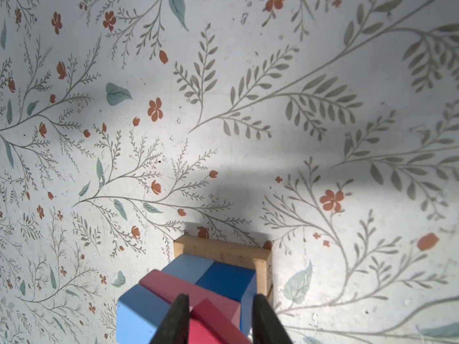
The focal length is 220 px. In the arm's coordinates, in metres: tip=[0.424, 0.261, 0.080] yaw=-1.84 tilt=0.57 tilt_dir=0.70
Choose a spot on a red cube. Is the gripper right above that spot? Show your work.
Red cube: pixel (217, 342)
Going straight down, the gripper lands at: (260, 248)
Offset right in the image ≈ 0.002 m
Offset up in the image ≈ -0.012 m
Image right, in the arm's axes = (cos(yaw), sin(yaw)) = (cos(-1.84), sin(-1.84)) = (-0.266, -0.964)
Image up, in the arm's axes = (-sin(yaw), cos(yaw)) = (0.964, -0.266)
Move = offset right · image right + offset up · image up = 0.002 · (-0.266, -0.964) + (-0.012) · (0.964, -0.266) = (-0.012, 0.001) m
New position = tip + move = (0.424, 0.261) + (-0.012, 0.001) = (0.412, 0.262) m
Distance to move = √((-0.012)² + 0.001²) = 0.012 m
Lined up (within 0.02 m)? 0.012 < 0.02, so yes
